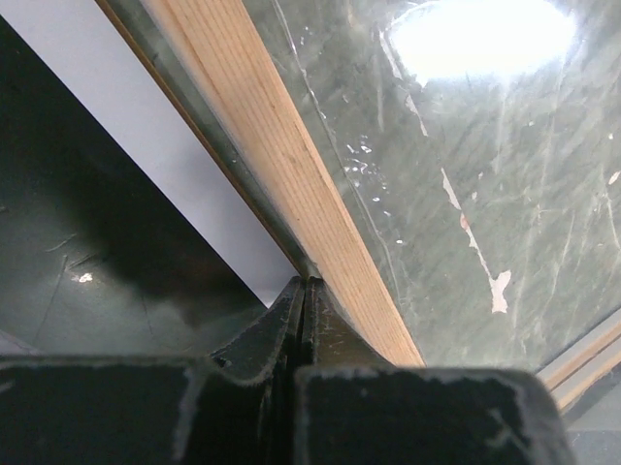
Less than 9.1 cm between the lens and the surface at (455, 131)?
No
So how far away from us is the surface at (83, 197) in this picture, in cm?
10.6 cm
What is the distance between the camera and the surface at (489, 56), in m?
0.142 m
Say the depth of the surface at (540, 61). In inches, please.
6.0 in
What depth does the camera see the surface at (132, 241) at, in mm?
117 mm
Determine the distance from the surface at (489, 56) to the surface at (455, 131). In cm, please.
2.7 cm
